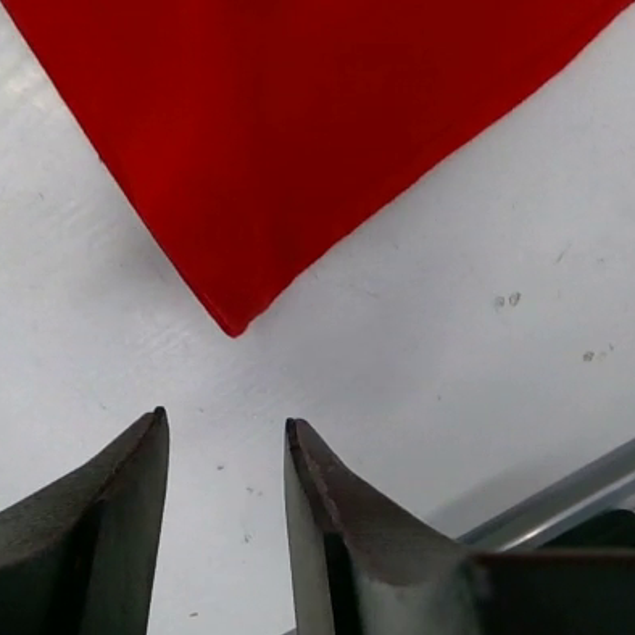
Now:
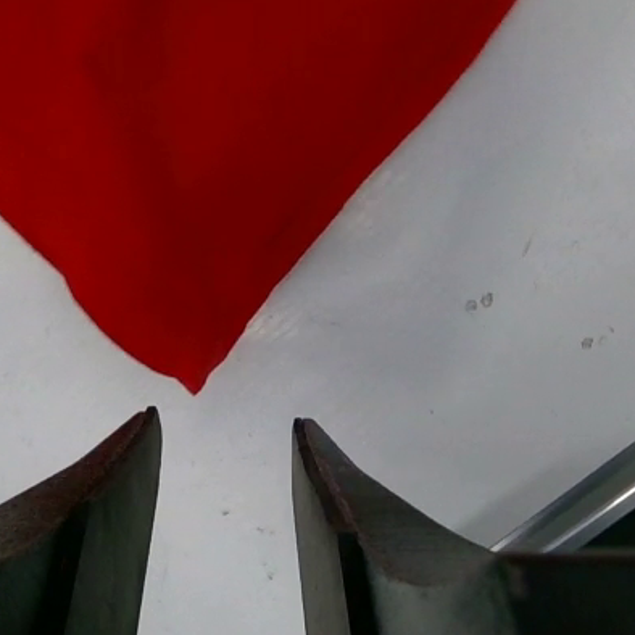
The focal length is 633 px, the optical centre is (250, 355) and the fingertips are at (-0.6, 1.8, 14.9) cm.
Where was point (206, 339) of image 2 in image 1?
[257, 285]
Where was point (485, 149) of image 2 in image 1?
[547, 157]
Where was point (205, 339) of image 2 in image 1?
[256, 285]
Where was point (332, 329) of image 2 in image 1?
[371, 300]
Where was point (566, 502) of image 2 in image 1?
[530, 504]
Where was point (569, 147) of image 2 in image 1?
[618, 171]
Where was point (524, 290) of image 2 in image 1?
[548, 296]
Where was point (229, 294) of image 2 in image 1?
[288, 244]
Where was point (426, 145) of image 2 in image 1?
[496, 142]
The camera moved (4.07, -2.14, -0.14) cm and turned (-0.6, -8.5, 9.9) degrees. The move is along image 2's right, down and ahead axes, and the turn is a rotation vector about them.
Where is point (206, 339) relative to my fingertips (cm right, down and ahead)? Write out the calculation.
In image 1: (257, 285)
Lens distortion: small
Corrected for the turn = (257, 285) rotated by (0.6, 8.5, -9.9) degrees = (338, 269)
Shift in x = 338 - 206 = 132 px
Pixels from centre = 338 - 250 = 88 px
Depth = (focal length · move right - pixels from centre · move ahead) / shift = (633 · 4.07 - 88 · (-0.14)) / 132 = (2576.31 - (-12.32)) / 132 = 2588.63 / 132 = 19.6 cm
Right of the camera = (x - centre x) · depth / focal length = (206 - 250) · 19.6 / 633 = -1.4 cm
Down from the camera = (y - centre y) · depth / focal length = (339 - 355) · 19.6 / 633 = -0.5 cm
From the fingertips = (right, down, depth) - fingertips = (-1.4, -0.5, 19.6) - (-0.6, 1.8, 14.9) = (-0.8, -2.3, 4.7) cm
Is that point where the fingertips would close? no
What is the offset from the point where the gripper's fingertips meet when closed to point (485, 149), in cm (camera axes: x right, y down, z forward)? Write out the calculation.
In image 1: (547, 157)
Lens distortion: small
Corrected for the turn = (547, 157) rotated by (0.6, 8.5, -9.9) degrees = (628, 72)
Shift in x = 628 - 485 = 143 px
Pixels from centre = 628 - 250 = 378 px
Depth = (focal length · move right - pixels from centre · move ahead) / shift = (633 · 4.07 - 378 · (-0.14)) / 143 = (2576.31 - (-52.92)) / 143 = 2629.23 / 143 = 18.4 cm
Right of the camera = (x - centre x) · depth / focal length = (485 - 250) · 18.4 / 633 = 6.8 cm
Down from the camera = (y - centre y) · depth / focal length = (149 - 355) · 18.4 / 633 = -6.0 cm
From the fingertips = (right, down, depth) - fingertips = (6.8, -6.0, 18.4) - (-0.6, 1.8, 14.9) = (7.4, -7.8, 3.5) cm
Is that point where the fingertips would close? no
